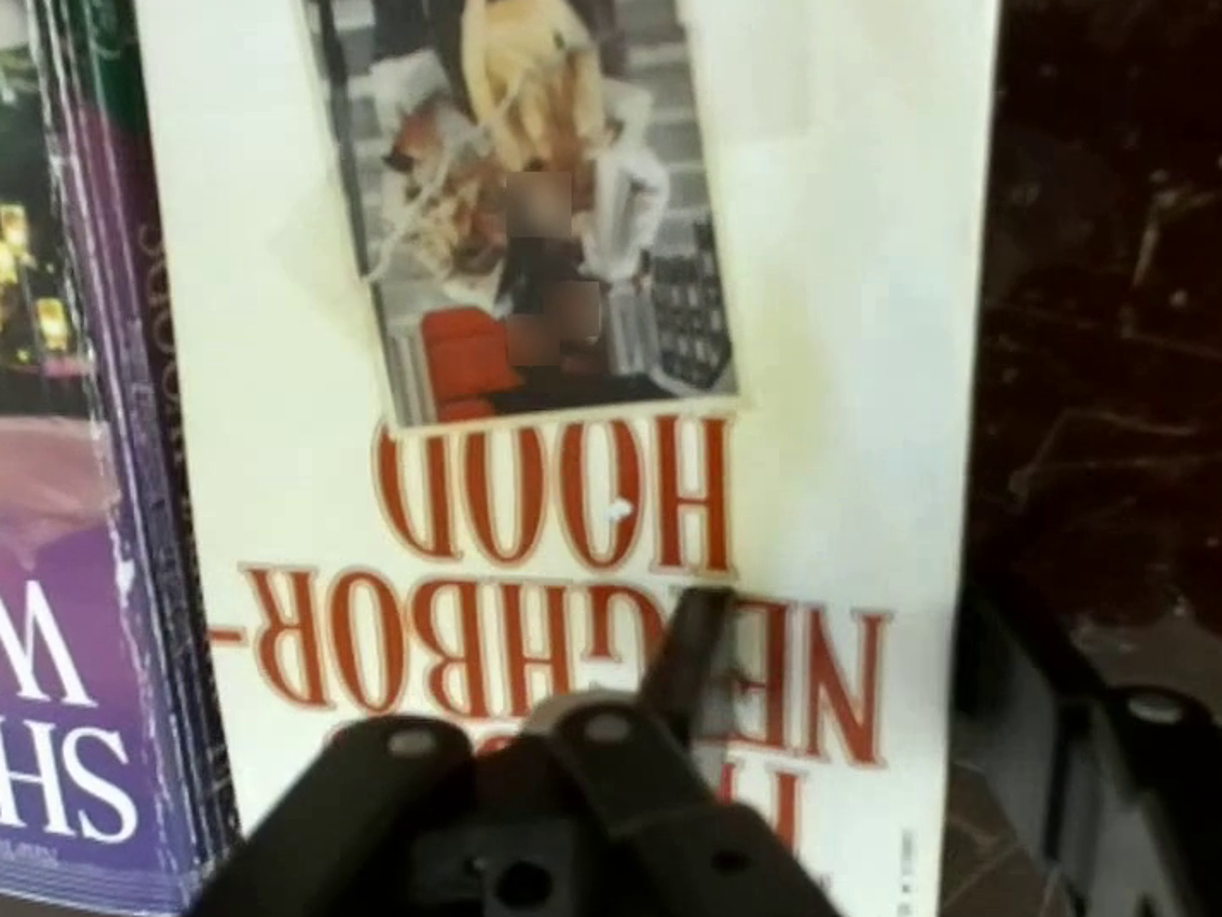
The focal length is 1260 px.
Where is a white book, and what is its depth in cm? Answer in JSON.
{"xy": [572, 109], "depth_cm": 14.4}
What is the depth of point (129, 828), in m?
0.192
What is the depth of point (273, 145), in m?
0.155
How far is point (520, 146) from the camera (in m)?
0.147
